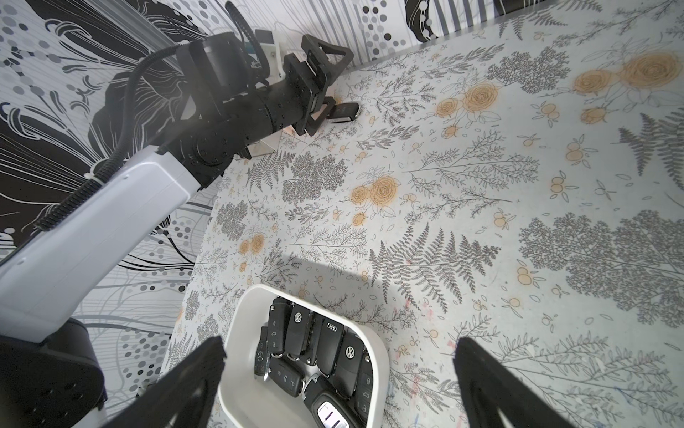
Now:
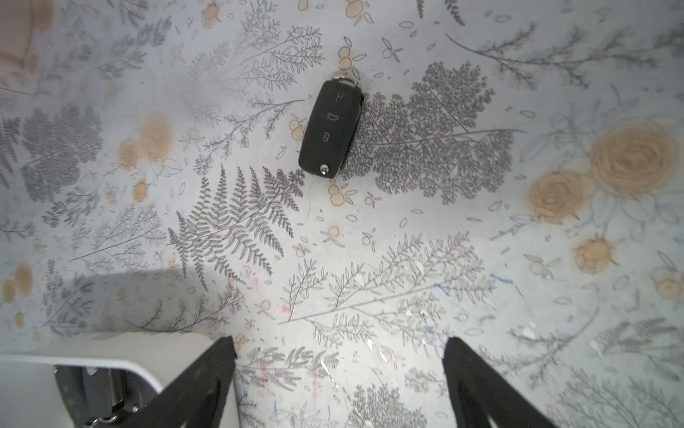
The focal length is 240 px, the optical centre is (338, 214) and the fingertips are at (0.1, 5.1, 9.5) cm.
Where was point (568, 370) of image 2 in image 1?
out of view
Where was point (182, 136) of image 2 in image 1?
[403, 196]
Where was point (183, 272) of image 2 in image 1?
[371, 282]
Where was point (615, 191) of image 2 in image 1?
out of view
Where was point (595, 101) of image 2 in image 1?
out of view
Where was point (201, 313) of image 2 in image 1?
[375, 316]
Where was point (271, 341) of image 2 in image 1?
[429, 364]
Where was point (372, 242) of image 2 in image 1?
[551, 324]
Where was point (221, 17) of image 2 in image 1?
[457, 135]
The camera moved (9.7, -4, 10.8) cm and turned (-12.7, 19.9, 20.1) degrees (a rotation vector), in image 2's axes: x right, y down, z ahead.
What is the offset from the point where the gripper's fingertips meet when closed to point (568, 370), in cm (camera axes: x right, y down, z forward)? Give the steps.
Same point in image 1: out of view, so can't triangulate
Depth ≈ 15.1 cm
Right of the camera ≈ 14.6 cm
Down from the camera ≈ 9.2 cm
From the fingertips = (right, down, depth) − fingertips = (14.6, 9.2, 15.1) − (0.1, 5.1, 9.5) = (14.5, 4.1, 5.6) cm
If I closed now, would that point be between the fingertips? no
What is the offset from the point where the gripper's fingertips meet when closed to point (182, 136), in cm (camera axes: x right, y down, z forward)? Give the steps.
Same point in image 1: (403, 196)
Lens distortion: small
Corrected for the turn = (403, 196) rotated by (12.7, -19.9, -20.1) degrees = (301, 135)
Shift in x = 301 − 182 = 119 px
Pixels from centre = 301 − 338 = -37 px
Depth = (focal length × move right − pixels from centre × move ahead) ÷ shift = (240 × 9.7 − (-37) × 10.8) ÷ 119 = (2328 − (-399.6)) ÷ 119 = 2727.6 ÷ 119 = 22.9 cm
Right of the camera ≈ -14.8 cm
Down from the camera ≈ -6.9 cm
From the fingertips = (right, down, depth) − fingertips = (-14.8, -6.9, 22.9) − (0.1, 5.1, 9.5) = (-14.9, -12.0, 13.4) cm
If I closed now, would that point be between the fingertips? no
